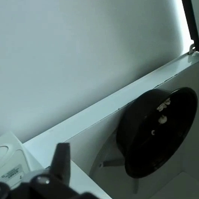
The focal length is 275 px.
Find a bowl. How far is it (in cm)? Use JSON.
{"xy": [160, 139], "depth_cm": 54.7}
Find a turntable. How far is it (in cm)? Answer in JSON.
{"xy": [108, 162], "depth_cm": 52.1}
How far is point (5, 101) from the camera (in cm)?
37.8
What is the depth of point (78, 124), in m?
0.443
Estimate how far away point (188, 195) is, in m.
0.717
